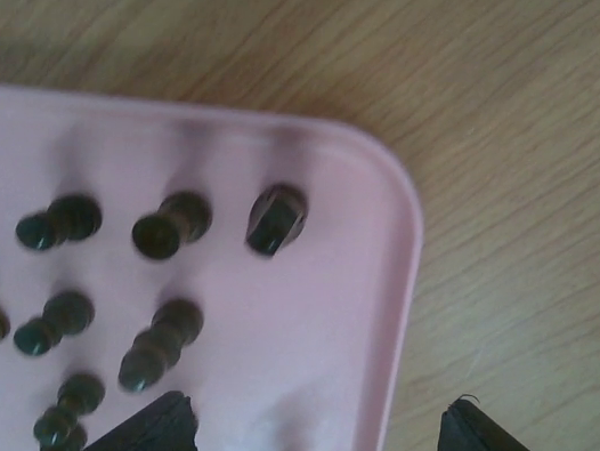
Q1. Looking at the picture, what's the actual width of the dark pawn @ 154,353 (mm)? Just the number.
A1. 14

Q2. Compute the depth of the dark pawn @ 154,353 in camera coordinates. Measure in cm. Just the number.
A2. 12.7

